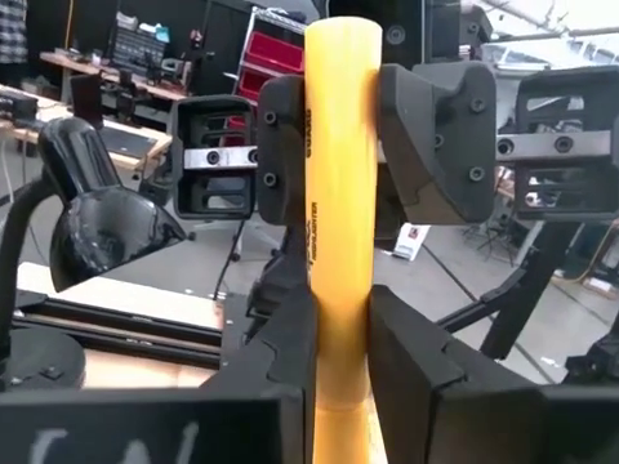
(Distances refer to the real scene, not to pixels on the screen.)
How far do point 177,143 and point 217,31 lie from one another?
4.065m

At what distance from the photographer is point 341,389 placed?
0.100m

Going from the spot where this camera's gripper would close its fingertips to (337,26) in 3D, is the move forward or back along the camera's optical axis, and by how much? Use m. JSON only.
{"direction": "back", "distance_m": 0.020}

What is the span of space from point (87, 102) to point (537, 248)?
1.727 metres

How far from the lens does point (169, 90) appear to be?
3556 mm

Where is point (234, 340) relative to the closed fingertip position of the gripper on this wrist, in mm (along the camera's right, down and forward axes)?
(-124, 145, 522)

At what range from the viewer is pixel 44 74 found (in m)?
3.345

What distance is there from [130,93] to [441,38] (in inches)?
85.73

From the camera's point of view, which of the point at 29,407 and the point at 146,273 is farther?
the point at 146,273

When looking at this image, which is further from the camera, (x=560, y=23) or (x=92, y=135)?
(x=560, y=23)

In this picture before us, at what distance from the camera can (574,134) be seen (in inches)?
6.28

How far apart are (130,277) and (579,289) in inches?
193.05

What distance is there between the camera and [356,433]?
10.3cm

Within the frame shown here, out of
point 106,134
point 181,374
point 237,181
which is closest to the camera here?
point 237,181

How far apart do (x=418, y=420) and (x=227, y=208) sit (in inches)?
5.92

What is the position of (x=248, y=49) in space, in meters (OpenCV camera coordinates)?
(-0.560, -1.664, 3.806)

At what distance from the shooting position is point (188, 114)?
0.189 m

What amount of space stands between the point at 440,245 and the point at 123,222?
15.836 feet

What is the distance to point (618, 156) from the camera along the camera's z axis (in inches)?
6.07

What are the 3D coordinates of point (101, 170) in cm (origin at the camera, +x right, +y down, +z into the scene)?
(-19.7, -5.8, 39.1)

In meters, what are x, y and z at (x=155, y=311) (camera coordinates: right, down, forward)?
(-0.251, 0.129, 0.675)

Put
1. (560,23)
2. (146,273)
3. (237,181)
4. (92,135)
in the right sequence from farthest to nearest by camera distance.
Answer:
(560,23) → (146,273) → (92,135) → (237,181)

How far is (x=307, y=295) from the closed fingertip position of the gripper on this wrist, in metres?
0.015

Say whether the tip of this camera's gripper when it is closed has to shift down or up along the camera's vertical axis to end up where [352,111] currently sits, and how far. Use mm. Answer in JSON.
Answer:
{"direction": "up", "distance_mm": 47}

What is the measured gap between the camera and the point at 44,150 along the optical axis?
377 millimetres

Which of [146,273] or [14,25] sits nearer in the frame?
[146,273]

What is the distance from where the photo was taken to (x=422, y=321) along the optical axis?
0.083 m
